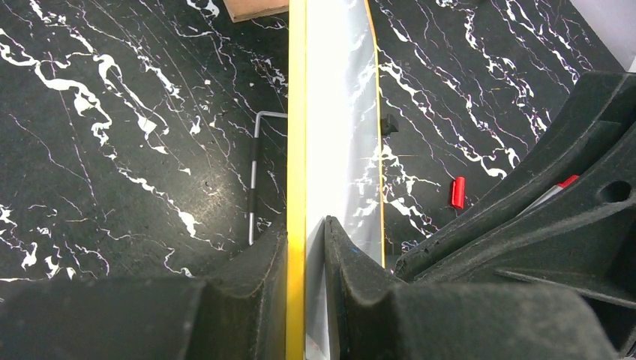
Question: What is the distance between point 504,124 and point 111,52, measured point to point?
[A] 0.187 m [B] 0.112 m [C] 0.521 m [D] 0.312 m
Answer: [C] 0.521 m

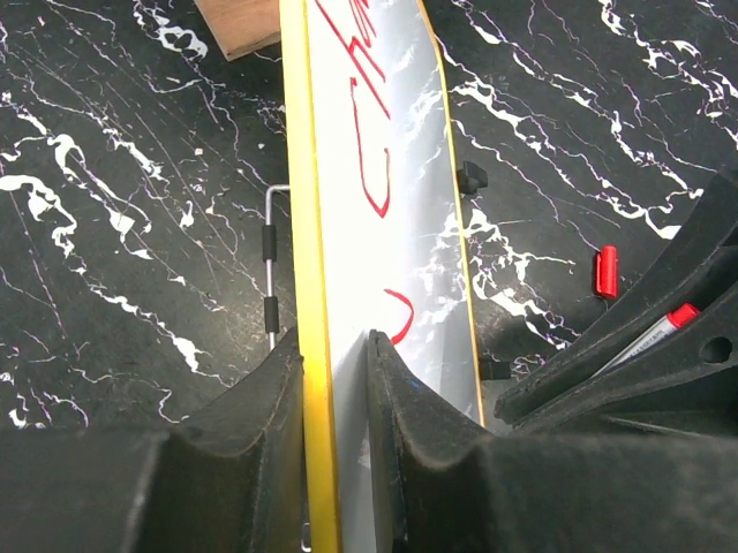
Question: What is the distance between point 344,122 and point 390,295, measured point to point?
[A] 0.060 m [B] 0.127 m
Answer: [A] 0.060 m

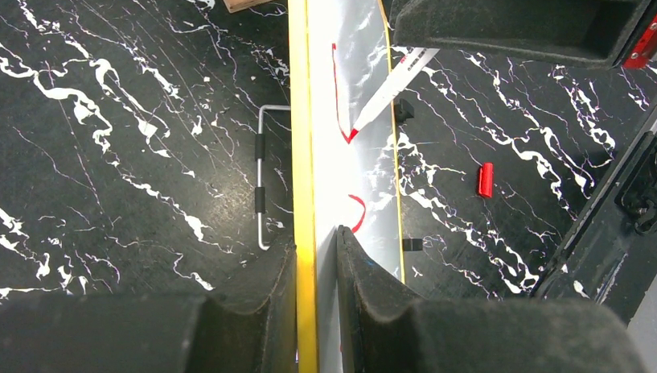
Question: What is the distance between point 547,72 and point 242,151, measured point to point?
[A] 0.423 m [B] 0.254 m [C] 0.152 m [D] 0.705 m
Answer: [A] 0.423 m

